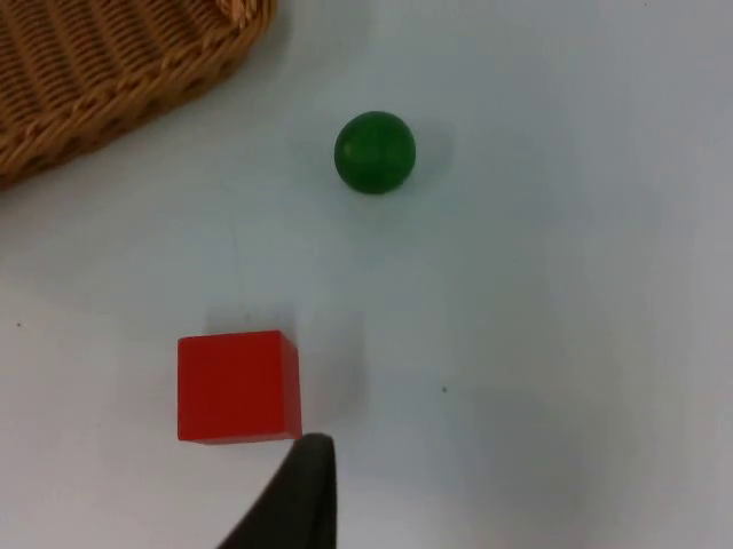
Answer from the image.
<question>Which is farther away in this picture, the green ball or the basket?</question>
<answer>the basket</answer>
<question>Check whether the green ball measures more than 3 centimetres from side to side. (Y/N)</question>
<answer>Y</answer>
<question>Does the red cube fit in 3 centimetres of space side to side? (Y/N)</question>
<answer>N</answer>
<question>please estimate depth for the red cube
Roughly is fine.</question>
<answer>around 32 centimetres</answer>
